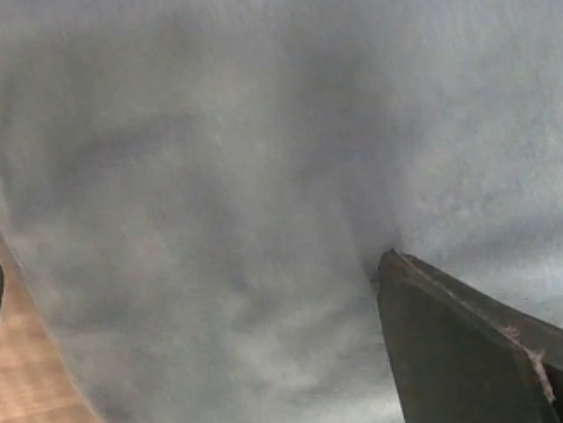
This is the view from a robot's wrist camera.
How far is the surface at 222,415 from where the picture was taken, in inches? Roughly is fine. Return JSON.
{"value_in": 7}

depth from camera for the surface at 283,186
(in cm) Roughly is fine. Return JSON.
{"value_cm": 15}

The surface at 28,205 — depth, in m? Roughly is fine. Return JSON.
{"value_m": 0.17}

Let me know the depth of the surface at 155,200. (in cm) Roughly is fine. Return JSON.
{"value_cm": 16}

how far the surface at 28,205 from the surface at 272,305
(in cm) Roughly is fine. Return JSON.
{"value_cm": 7}

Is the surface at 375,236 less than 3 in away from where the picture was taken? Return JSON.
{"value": false}

